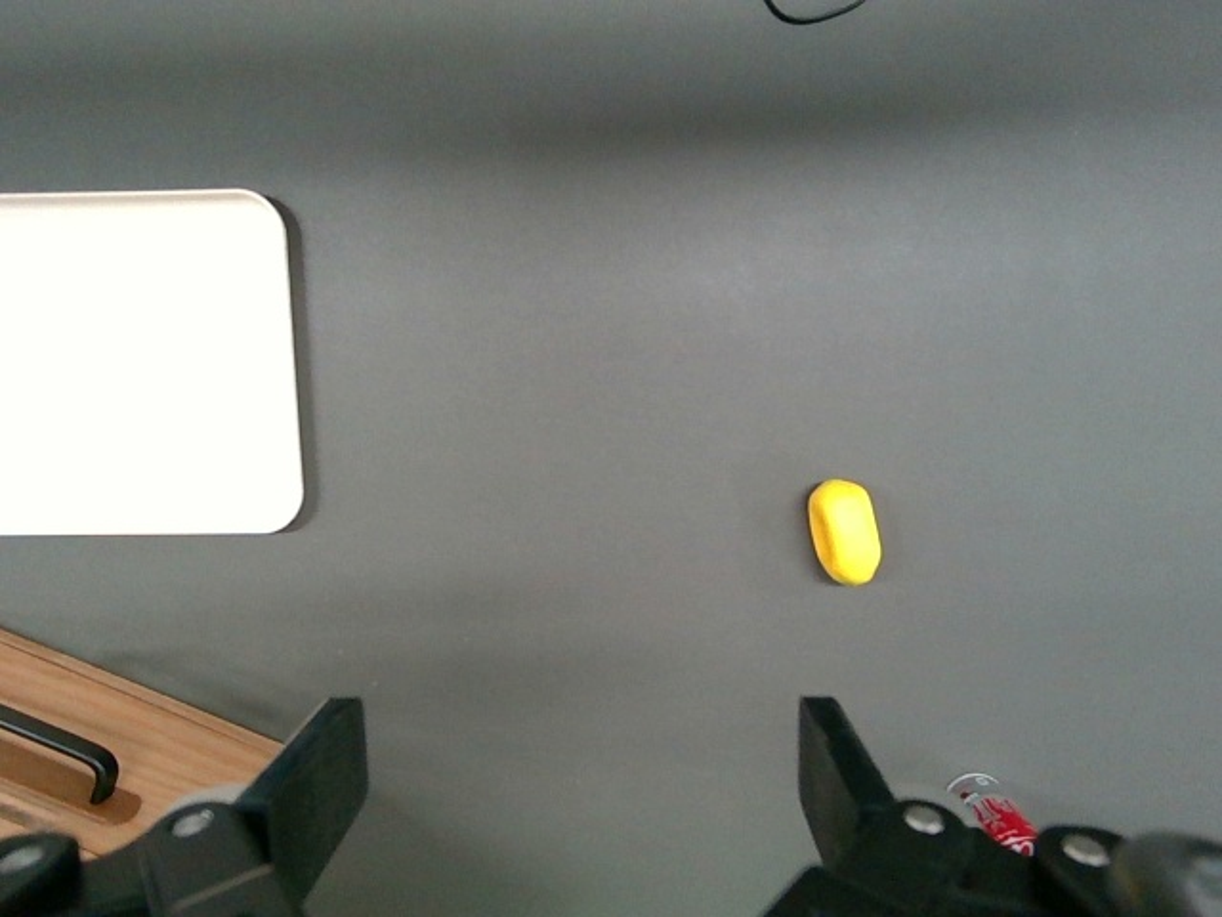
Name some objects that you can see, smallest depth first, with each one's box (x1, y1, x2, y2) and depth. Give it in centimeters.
yellow computer mouse: [808, 480, 882, 585], 54.7 cm
wooden box: [0, 630, 281, 856], 55.9 cm
white tray: [0, 189, 304, 535], 57.7 cm

